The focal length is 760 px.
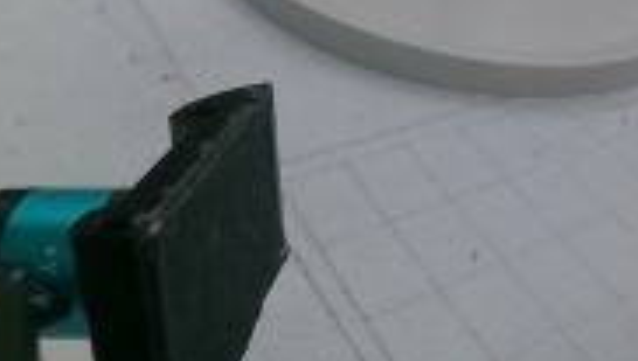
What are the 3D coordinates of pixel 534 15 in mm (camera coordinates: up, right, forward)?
(59, 77, 261)

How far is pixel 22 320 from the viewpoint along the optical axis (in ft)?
0.220

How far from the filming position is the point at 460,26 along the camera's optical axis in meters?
0.251

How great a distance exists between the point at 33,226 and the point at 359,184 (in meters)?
0.133

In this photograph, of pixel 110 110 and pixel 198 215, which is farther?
pixel 110 110

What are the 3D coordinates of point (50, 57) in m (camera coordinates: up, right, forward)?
(0.037, -0.078, 0.242)

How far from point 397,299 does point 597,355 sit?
48mm

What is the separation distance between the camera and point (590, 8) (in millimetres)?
269

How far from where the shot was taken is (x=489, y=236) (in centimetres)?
19.9

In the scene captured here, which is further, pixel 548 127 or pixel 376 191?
pixel 548 127

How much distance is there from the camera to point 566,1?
0.891ft

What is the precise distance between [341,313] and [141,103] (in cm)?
9.1

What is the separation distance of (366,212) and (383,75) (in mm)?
62

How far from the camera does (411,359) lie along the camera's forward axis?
0.171 metres

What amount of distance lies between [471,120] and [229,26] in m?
0.088

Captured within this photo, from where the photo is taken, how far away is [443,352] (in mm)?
173

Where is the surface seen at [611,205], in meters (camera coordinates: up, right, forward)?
(-0.008, 0.083, 0.209)

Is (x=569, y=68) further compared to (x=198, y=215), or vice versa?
(x=569, y=68)

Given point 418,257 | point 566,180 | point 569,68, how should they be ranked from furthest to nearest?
1. point 569,68
2. point 566,180
3. point 418,257

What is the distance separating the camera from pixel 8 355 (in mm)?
63

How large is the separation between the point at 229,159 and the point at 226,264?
0.037 ft

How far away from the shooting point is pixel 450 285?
186 millimetres

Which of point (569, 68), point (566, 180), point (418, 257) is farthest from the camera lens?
point (569, 68)
